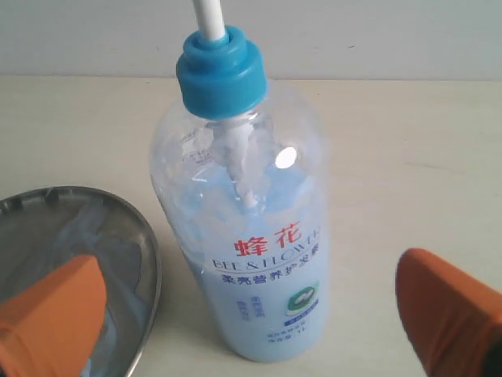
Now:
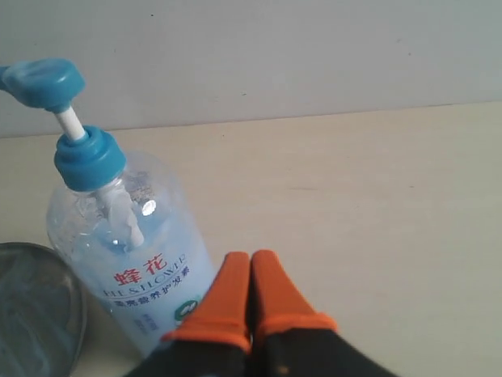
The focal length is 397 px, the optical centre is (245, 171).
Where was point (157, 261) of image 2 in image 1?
[291, 231]
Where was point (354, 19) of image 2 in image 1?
out of view
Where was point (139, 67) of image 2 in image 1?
[234, 4]
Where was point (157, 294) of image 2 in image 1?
[278, 274]
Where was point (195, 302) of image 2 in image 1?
[312, 290]
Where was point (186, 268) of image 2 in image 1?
[316, 245]
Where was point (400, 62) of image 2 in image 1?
out of view
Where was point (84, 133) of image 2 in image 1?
[224, 34]
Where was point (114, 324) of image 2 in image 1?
[191, 296]
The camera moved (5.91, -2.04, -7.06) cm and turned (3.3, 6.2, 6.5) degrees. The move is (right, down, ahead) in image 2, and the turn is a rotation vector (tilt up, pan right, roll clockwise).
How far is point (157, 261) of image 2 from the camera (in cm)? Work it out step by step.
Same point in image 1: (291, 231)
Lens distortion: small
Corrected for the turn = (291, 231) rotated by (-3.3, -6.2, -6.5) degrees = (256, 251)
Disparity in x = 256 - 157 = 99 px
Pixels from centre = 256 - 245 = 11 px
Depth = (focal length × move right - pixels from centre × move ahead) / disparity = (397 × 5.91 - 11 × (-7.06)) / 99 = (2346.27 - (-77.66)) / 99 = 2423.93 / 99 = 24.5 cm
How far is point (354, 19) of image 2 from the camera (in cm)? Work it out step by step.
Same point in image 1: out of view, so can't triangulate
Depth by eye ≈ 46.5 cm
